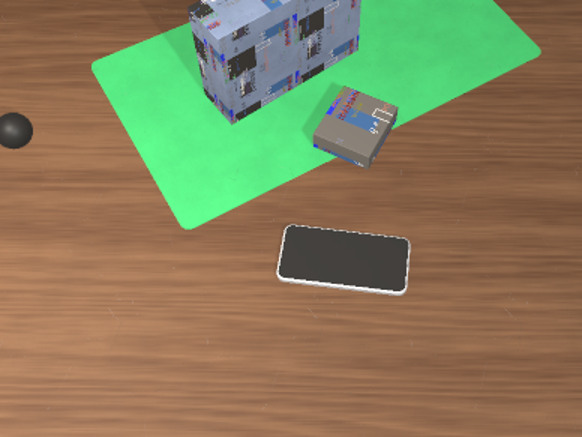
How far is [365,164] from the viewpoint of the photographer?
35.38 inches

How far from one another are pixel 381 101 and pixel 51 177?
39.7 centimetres

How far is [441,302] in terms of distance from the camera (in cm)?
82.2

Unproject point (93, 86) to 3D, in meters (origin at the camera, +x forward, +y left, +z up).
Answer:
(0.982, 0.247, 0.166)

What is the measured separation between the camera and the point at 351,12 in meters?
0.925

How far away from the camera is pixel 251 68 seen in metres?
0.883

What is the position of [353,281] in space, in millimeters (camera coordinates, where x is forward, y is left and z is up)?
(829, -67, -67)

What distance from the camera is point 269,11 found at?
82.9 centimetres

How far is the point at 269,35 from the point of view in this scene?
2.817 feet

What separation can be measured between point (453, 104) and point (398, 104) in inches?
2.76

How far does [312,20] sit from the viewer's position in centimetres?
88.8

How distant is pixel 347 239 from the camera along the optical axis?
0.854m

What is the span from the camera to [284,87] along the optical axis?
3.131ft

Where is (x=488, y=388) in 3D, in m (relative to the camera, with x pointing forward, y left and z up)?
(0.776, -0.199, -0.171)
